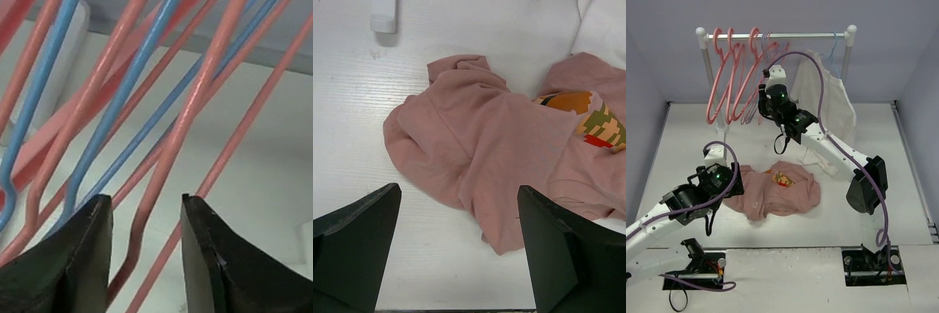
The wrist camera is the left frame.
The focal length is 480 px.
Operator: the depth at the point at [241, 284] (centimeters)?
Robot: 8.0 centimeters.
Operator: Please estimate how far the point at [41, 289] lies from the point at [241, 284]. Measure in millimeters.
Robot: 33 millimeters.
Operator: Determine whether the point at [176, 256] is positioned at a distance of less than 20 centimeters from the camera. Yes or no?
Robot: No.
